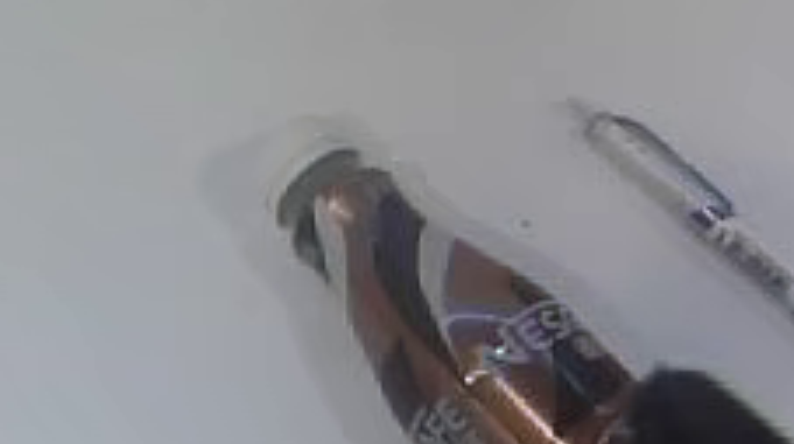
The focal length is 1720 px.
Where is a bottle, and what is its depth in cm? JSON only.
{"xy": [512, 400], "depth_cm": 45.5}
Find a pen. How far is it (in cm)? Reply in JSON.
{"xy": [631, 145], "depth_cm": 54.0}
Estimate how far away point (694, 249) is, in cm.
52.8
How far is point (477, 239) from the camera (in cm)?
53.8
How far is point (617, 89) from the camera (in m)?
0.559
